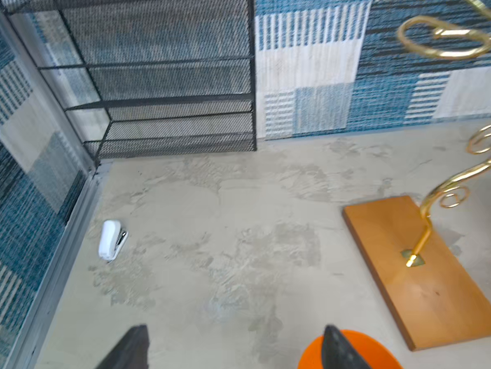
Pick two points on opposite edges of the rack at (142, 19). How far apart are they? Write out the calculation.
Real size ~ 39.7 cm
Edge pixels: (29, 51), (253, 46)
Apparent size = sqrt((253 - 29)**2 + (51 - 46)**2) = 224 px
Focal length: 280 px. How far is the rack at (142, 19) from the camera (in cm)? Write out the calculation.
Depth = focal length * real size / apparent size = 280 * 39.7 / 224 = 49.6 cm
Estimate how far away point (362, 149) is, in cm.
59.6
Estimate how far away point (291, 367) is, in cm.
35.0
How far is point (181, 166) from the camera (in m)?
0.62
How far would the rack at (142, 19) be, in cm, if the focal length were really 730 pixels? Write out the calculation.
Depth = focal length * real size / apparent size = 730 * 39.7 / 224 = 129.4 cm
